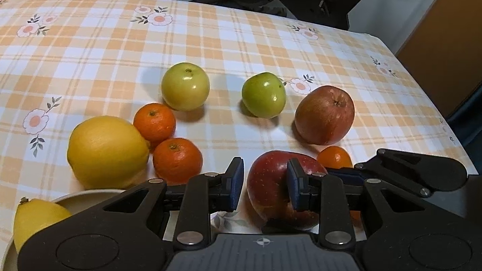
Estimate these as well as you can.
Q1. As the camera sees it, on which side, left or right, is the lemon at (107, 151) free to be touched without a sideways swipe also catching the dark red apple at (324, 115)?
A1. left

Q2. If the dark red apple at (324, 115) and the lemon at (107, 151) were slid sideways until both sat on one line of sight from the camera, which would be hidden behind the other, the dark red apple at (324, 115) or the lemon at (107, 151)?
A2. the dark red apple

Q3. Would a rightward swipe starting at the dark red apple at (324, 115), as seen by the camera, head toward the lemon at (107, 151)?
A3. no

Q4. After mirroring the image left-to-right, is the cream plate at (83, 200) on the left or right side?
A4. right

